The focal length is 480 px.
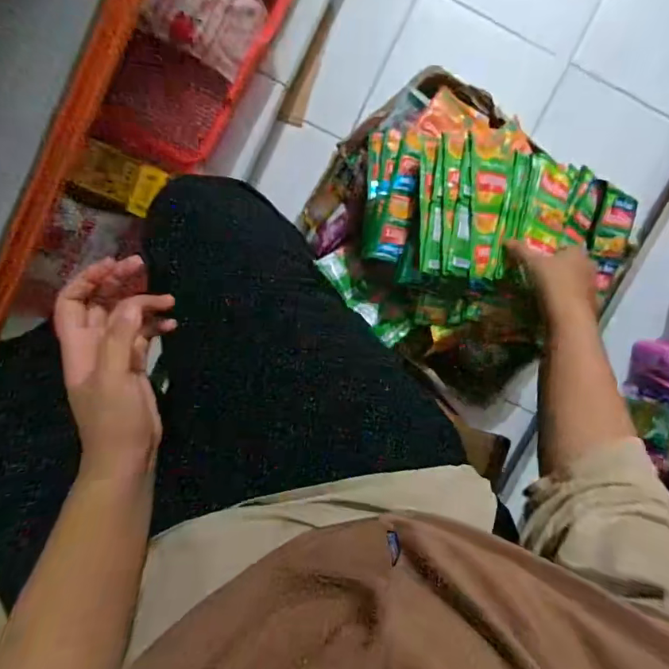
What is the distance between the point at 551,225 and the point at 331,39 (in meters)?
0.53

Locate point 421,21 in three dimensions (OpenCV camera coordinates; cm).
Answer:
(15.8, -57.0, 87.3)

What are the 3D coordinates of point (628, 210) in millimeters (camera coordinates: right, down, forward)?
(404, -170, 660)

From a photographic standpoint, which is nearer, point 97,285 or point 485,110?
point 97,285

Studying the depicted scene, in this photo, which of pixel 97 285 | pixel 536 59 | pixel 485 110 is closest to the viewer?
pixel 97 285

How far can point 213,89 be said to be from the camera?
2.433 feet

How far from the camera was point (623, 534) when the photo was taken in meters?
0.33

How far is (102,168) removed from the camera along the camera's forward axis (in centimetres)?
58.8

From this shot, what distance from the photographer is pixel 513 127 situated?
2.070 ft

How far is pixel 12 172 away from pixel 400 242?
1.449ft

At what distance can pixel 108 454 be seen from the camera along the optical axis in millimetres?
321

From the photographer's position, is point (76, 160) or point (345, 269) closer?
point (76, 160)

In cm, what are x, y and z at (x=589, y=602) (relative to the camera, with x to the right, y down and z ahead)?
(12.7, 13.3, 23.9)

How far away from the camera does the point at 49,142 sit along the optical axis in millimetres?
498

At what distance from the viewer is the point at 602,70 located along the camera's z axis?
2.827 feet

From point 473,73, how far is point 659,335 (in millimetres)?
583

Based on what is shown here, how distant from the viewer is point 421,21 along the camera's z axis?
873 millimetres

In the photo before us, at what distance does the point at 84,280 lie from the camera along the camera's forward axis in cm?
34.3

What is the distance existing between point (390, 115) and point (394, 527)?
59.7 cm

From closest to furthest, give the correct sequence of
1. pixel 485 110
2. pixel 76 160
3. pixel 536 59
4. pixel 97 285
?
pixel 97 285, pixel 76 160, pixel 485 110, pixel 536 59

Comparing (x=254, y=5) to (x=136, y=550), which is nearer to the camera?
(x=136, y=550)

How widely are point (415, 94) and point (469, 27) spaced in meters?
0.29

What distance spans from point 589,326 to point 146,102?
2.047 ft
